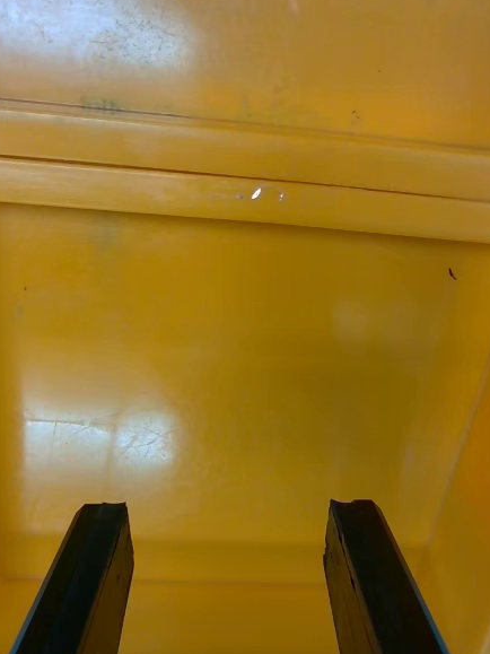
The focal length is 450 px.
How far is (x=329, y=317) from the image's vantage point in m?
0.249

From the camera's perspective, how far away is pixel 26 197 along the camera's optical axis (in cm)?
15.2

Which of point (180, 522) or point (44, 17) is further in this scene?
point (180, 522)

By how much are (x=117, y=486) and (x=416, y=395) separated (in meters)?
0.195

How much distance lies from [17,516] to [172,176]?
257mm

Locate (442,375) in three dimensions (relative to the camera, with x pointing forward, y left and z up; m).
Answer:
(0.270, -0.118, -0.029)

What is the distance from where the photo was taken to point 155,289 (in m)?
0.235

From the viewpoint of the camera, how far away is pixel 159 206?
15.6 cm

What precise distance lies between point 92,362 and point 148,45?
163mm

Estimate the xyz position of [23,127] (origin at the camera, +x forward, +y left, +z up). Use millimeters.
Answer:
(142, 74, 67)

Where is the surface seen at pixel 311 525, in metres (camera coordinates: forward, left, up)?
(0.311, -0.045, -0.136)

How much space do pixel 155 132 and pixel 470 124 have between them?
158mm

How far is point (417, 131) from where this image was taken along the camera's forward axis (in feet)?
0.695

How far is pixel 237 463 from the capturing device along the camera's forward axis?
0.285 metres

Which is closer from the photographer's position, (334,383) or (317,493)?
(334,383)

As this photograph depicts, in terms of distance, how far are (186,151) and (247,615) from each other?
311 mm

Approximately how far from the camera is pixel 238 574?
0.324 m

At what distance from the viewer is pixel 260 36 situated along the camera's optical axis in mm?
191

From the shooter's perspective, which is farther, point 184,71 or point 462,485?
point 462,485

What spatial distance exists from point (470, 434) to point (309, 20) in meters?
0.252

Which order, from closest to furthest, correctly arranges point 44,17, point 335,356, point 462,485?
point 44,17
point 335,356
point 462,485

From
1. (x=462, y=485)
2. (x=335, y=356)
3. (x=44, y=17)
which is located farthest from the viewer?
(x=462, y=485)

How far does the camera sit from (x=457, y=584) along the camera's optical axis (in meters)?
0.293
